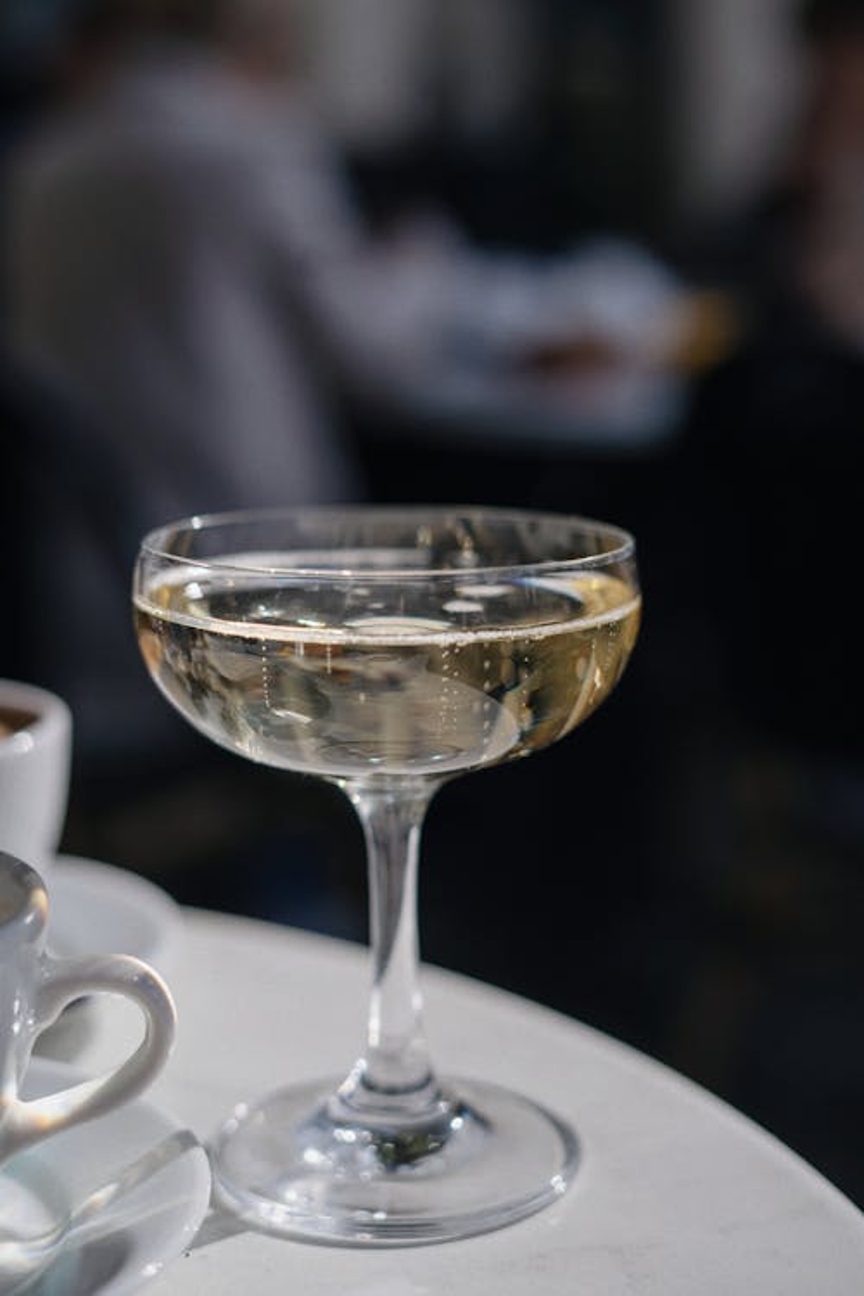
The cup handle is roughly 23 mm across.
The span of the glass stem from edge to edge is 9 mm.
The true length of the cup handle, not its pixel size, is 40 mm.
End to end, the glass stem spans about 62 mm.
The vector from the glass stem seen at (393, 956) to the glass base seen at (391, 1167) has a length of 40 mm.
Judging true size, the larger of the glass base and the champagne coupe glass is the champagne coupe glass.
